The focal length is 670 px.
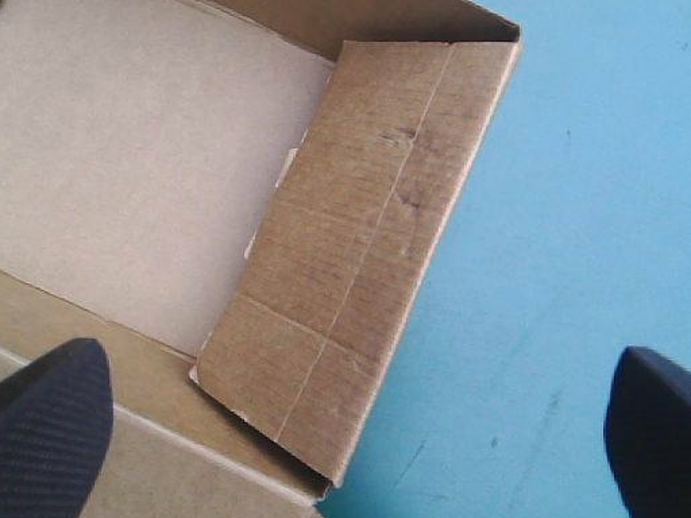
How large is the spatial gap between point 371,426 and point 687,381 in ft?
0.834

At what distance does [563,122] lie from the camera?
372 millimetres

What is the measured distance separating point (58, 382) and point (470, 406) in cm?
27.7

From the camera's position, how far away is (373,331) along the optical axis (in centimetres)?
23.5

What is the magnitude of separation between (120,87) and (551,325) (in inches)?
10.19

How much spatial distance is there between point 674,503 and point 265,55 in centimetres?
30.1

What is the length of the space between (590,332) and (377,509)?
0.144 m

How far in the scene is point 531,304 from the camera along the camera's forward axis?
36.0cm

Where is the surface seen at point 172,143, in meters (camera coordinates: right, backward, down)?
(-0.090, -0.343, -0.060)

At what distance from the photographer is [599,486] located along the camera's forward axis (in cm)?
35.1

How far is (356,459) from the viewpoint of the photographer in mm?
345

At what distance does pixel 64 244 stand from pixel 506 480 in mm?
252

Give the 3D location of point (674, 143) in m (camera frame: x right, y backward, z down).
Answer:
(0.186, -0.374, -0.065)

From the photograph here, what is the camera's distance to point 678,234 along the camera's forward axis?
36.8 cm

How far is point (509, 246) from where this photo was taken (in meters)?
0.363

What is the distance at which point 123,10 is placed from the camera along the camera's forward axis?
34.7cm

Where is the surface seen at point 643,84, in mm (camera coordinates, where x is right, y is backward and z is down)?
(171, -377, -100)

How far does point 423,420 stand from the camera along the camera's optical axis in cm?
35.0
